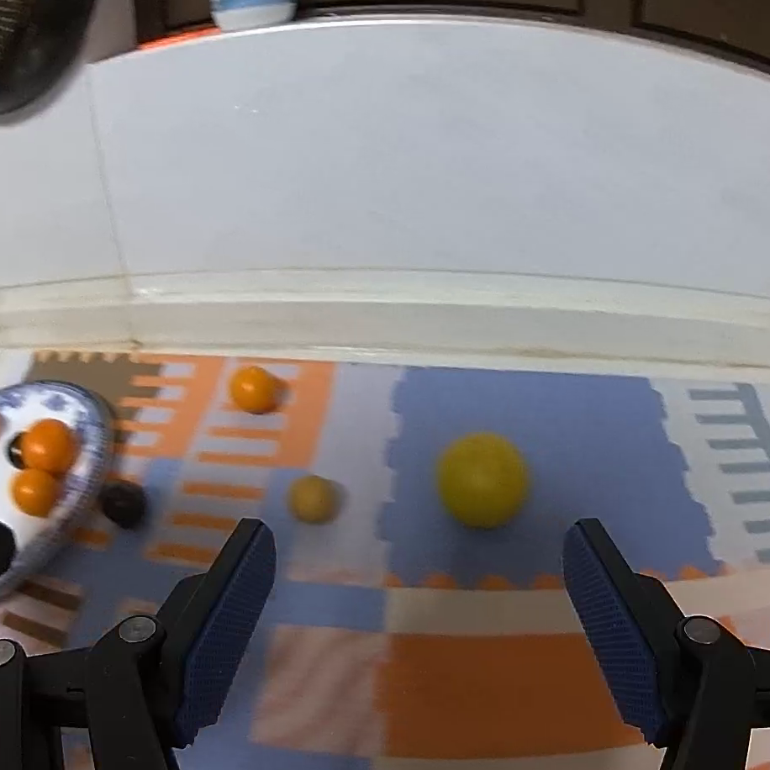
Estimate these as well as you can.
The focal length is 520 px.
Q: After img = np.fliplr(img), which side of the small orange fruit at (49, 445) is the yellow fruit at (483, 472) on, right or left?
A: left
Q: Which edge should a side-to-side scan start from, right or left, if the small orange fruit at (49, 445) is meant to come ahead of the yellow fruit at (483, 472)?
A: left
Q: If the arm reached for the image centre instead of the plate at (21, 403), which way would it need to shift to reach the plate at (21, 403), left or right?
A: left
